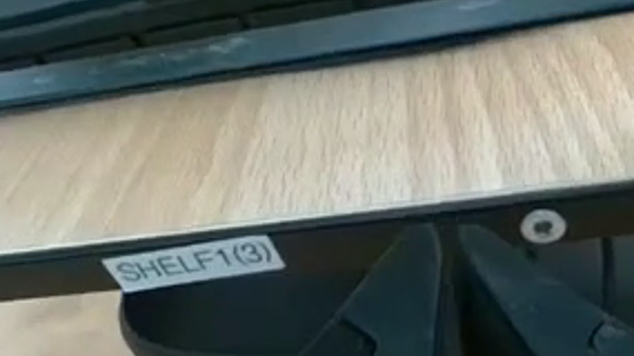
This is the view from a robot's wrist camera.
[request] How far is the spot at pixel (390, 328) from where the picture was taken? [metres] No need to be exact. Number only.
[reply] 0.07
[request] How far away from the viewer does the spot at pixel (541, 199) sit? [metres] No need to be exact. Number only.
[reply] 0.10
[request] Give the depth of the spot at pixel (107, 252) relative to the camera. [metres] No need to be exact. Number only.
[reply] 0.12
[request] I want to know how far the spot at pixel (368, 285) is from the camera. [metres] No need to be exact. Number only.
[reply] 0.08
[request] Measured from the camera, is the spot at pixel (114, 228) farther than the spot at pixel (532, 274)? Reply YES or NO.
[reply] YES
